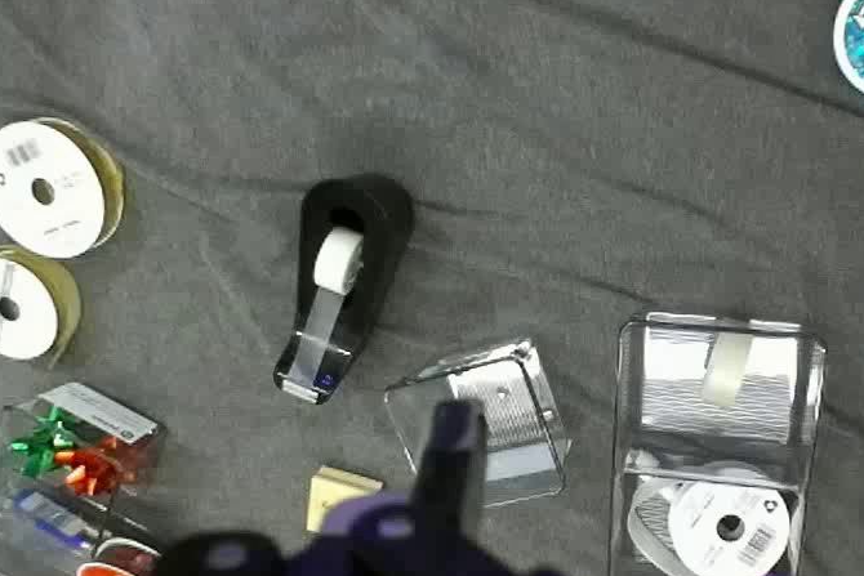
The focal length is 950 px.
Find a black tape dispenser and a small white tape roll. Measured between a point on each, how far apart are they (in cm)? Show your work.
Black tape dispenser: pixel (355, 209), depth: about 60.6 cm
Small white tape roll: pixel (338, 264), depth: about 62.1 cm
Offset in the image plane: about 3.7 cm
Depth offset = 62.1 - 60.6 = 1.5 cm
Straight-line distance = sqrt(offset in the image plane^2 + depth offset^2) = sqrt(3.7^2 + 1.5^2) = 4.0 cm
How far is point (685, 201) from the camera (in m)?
0.622
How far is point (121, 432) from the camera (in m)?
0.756
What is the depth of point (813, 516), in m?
0.683
